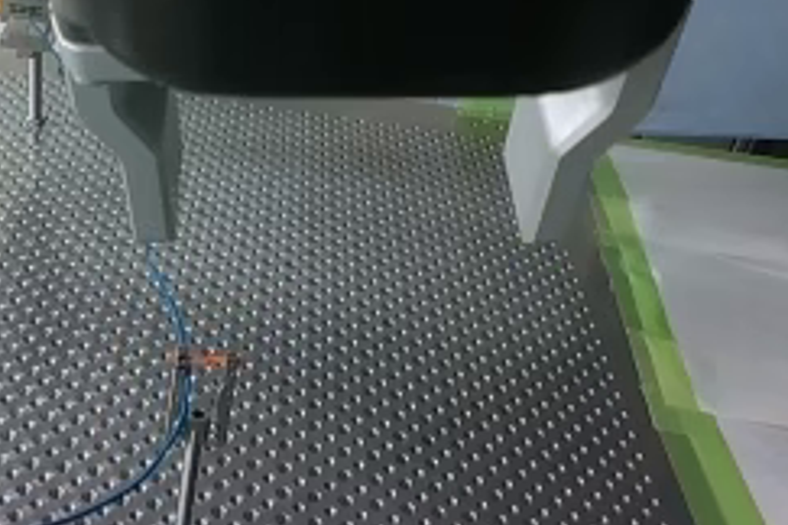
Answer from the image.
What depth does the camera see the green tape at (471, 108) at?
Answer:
about 112.4 centimeters
